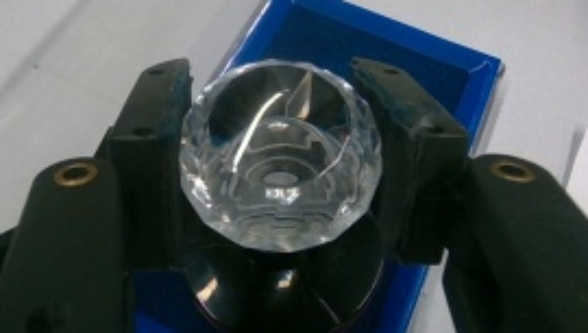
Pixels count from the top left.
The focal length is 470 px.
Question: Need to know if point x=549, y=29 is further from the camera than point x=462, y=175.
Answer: Yes.

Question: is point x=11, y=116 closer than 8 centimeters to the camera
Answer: No.

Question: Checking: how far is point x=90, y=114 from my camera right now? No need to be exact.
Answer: That's 16 centimeters.

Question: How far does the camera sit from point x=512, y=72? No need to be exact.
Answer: About 18 centimeters.

